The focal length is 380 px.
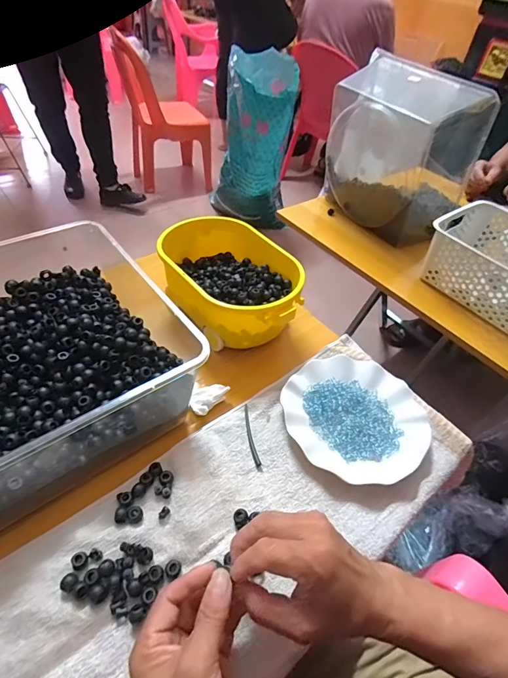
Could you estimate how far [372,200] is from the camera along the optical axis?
31.64 inches

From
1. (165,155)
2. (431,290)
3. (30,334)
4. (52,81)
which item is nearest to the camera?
(30,334)

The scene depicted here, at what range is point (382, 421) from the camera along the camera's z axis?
494 millimetres

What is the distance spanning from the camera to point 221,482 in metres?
0.432

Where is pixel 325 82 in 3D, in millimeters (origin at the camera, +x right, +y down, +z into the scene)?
(331, -1195, 1757)

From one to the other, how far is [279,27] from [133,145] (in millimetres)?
919

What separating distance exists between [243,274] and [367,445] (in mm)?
313

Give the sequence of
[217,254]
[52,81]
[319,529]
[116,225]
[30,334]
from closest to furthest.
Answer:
1. [319,529]
2. [30,334]
3. [217,254]
4. [52,81]
5. [116,225]

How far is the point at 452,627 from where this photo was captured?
289 mm

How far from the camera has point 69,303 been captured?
493 millimetres

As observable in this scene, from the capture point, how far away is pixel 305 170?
222.1 centimetres

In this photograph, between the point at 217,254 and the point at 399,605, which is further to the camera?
the point at 217,254

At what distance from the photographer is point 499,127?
1.199 m

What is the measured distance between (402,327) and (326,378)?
877 millimetres

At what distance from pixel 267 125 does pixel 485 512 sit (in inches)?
52.89

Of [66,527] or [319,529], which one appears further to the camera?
[66,527]

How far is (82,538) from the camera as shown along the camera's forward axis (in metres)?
0.379

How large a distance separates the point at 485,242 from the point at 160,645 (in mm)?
905

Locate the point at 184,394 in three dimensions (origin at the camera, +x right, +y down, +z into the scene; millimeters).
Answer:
(-79, 63, 432)

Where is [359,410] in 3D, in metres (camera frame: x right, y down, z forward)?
(0.140, 0.095, 0.503)

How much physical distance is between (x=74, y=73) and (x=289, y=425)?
1.755 m

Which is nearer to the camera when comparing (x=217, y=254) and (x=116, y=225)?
(x=217, y=254)

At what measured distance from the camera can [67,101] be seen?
1.611 meters
